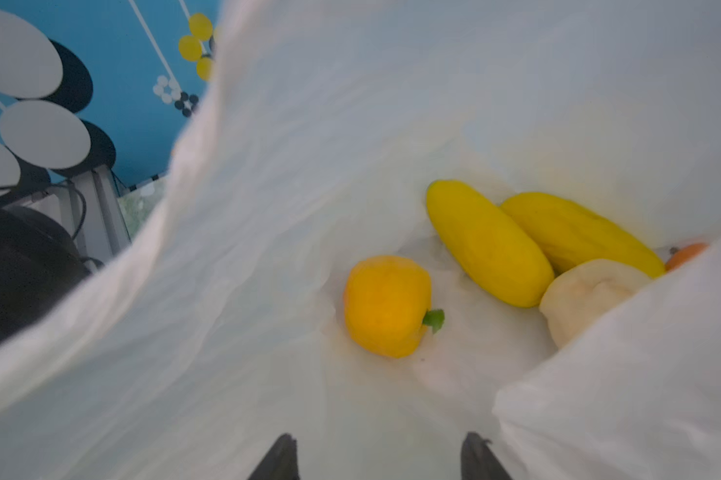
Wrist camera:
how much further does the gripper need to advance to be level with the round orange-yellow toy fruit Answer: ~11.3 centimeters.
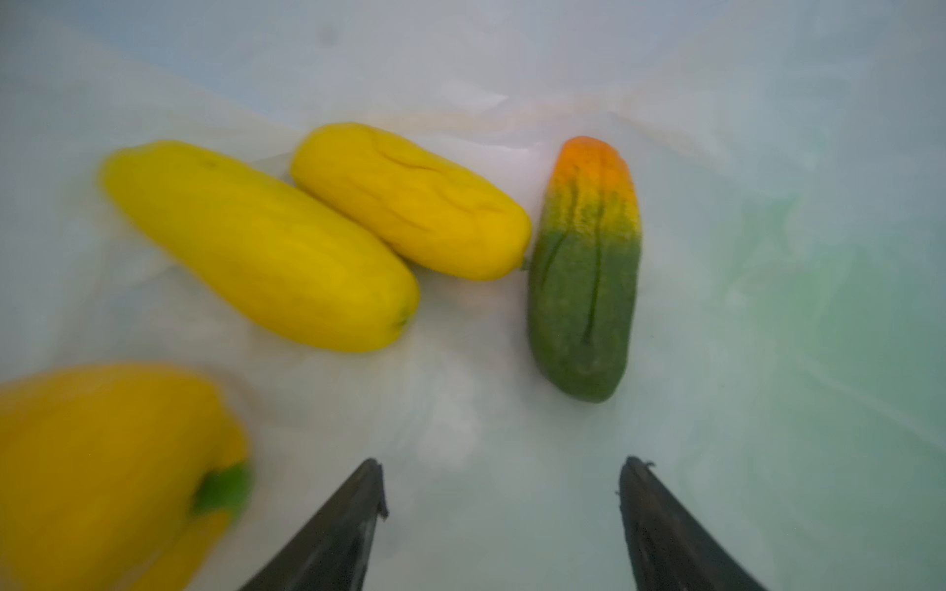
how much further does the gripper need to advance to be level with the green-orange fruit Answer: ~8.0 centimeters.
